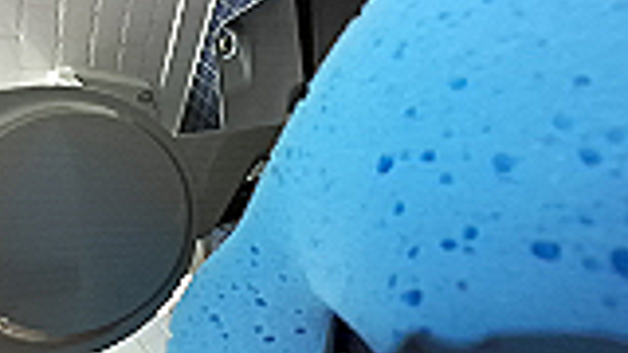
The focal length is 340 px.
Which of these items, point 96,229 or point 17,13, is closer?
point 96,229

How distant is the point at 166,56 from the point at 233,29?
23.51 inches

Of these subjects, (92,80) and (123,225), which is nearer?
(123,225)

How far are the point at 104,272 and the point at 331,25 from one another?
0.548 m

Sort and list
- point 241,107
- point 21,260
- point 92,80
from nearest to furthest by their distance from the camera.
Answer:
point 21,260 → point 241,107 → point 92,80

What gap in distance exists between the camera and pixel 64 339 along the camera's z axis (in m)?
0.167

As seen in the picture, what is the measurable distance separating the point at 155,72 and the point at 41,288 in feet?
3.792

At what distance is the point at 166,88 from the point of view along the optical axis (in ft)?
3.894

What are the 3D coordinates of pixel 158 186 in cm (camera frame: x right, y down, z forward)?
(-8.7, 0.6, 19.1)

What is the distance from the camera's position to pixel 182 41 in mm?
1149

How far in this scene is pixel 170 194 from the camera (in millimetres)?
196

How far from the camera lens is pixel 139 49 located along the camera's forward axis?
110.0 centimetres

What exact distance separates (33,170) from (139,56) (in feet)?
3.681

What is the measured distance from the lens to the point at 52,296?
162mm

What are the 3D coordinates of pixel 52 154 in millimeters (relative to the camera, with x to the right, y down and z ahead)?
(-121, -10, 156)

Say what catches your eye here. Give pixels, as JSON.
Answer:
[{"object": "sponge", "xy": [461, 154]}]

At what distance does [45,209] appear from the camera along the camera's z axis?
15.6cm

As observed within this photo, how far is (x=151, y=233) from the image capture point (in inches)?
7.47
